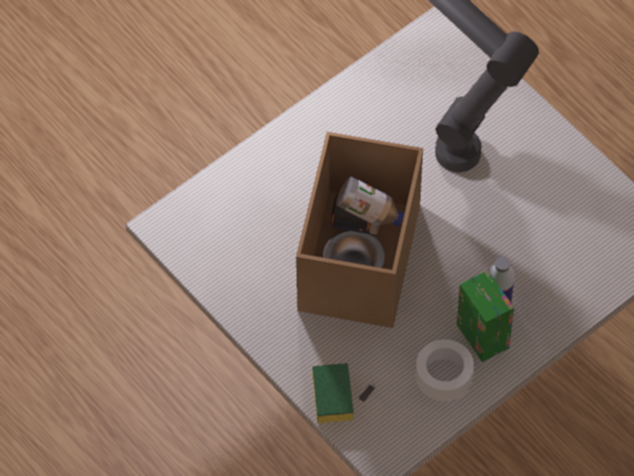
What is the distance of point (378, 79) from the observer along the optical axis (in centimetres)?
564.6

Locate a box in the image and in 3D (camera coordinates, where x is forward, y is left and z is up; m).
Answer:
[484,315], at (5.156, -0.330, -0.153)

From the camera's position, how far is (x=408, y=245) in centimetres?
535.4

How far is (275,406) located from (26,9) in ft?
4.195

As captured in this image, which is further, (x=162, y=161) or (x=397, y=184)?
(x=162, y=161)

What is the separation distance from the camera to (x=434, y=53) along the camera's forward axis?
5.681m

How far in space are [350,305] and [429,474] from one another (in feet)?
2.437

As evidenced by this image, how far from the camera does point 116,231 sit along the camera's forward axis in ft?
20.419

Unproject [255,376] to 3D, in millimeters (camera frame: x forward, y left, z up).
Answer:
(6024, 142, -317)

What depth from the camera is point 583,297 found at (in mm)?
5369

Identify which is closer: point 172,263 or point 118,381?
point 172,263

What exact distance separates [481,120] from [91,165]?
4.090 feet

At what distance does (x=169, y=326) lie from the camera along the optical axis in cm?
609.1

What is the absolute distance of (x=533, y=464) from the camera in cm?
590.5

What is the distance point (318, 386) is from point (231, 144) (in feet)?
4.115

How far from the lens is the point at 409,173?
17.628 feet

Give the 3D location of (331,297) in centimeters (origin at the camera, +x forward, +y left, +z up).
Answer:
(528.0, -2.9, -12.1)
